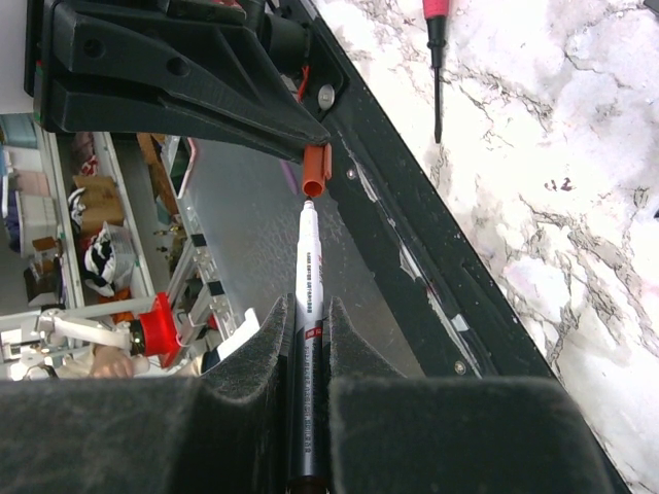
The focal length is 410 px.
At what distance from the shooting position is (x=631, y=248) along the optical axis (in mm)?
268

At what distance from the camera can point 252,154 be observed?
65.3 cm

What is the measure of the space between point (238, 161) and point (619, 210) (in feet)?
1.865

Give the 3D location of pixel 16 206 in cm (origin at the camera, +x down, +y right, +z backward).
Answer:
(-20.5, -148.7, -187.7)

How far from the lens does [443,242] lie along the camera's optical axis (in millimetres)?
387

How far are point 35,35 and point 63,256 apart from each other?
2099mm

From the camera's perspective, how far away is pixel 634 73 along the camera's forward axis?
256 mm

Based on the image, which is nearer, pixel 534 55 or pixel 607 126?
pixel 607 126

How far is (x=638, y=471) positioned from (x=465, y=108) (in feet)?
0.997

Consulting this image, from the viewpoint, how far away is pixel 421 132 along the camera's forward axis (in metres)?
0.391

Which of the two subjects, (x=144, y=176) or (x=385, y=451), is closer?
(x=385, y=451)

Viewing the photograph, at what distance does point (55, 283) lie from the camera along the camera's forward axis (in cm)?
198.4

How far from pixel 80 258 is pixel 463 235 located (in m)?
2.155

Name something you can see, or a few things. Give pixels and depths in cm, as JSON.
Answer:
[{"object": "red screwdriver", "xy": [436, 41], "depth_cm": 35.3}, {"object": "white marker", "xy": [308, 298], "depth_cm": 13.9}]

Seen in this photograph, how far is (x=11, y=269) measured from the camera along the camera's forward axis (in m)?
2.033

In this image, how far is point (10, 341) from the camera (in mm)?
1828

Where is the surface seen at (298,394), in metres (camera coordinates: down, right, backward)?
(0.037, -0.009, -0.103)

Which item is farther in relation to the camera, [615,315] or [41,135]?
[41,135]
